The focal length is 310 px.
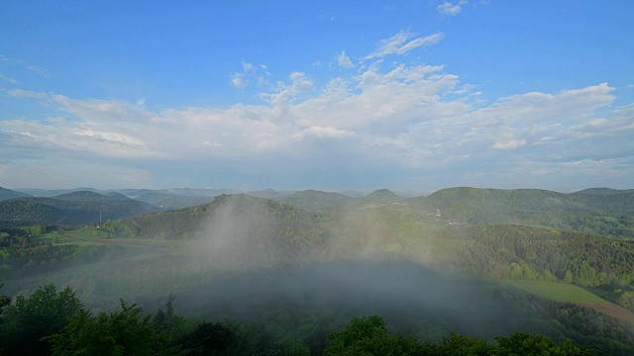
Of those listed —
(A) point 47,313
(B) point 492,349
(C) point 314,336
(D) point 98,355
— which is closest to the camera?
(D) point 98,355

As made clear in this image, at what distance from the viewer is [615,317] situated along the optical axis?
7244 centimetres

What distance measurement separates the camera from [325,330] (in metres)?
64.2

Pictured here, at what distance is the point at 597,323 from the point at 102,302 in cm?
11369

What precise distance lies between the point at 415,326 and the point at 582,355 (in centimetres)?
5019

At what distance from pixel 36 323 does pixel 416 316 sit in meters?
74.1

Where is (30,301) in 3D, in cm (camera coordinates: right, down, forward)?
(-3003, 1291, 3275)

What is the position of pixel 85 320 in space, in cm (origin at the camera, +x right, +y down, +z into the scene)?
(-1471, 910, 1989)

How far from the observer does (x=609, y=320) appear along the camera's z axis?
70.0 m

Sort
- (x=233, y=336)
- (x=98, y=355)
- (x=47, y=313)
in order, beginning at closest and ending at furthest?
(x=98, y=355) < (x=47, y=313) < (x=233, y=336)

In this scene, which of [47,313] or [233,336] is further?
[233,336]

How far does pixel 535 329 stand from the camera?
66.9 m

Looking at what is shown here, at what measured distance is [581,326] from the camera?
68.9 meters

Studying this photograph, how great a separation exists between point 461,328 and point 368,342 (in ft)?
186

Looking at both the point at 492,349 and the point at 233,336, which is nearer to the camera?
the point at 492,349

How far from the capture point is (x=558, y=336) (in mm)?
61656

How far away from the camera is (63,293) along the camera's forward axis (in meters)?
34.2

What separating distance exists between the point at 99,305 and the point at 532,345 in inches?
3355

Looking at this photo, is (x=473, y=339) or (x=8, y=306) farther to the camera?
(x=8, y=306)

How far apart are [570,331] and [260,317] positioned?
67.5 metres

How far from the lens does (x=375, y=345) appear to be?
79.3ft

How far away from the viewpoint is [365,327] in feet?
102

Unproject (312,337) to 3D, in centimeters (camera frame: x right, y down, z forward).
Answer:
(-87, 3119, 6097)
